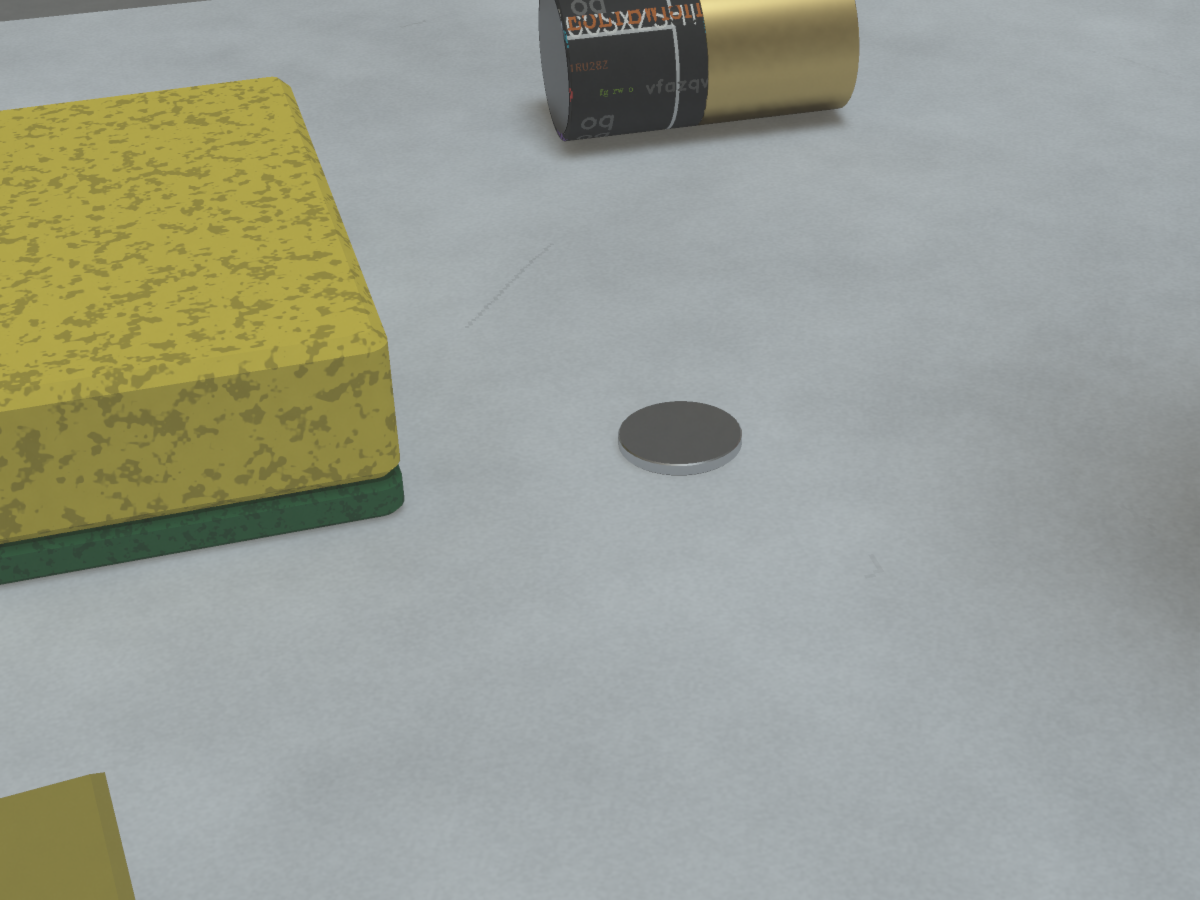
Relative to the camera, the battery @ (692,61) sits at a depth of 36.5 cm.
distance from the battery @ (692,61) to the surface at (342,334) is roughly 14.3 cm
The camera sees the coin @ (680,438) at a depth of 27.5 cm.
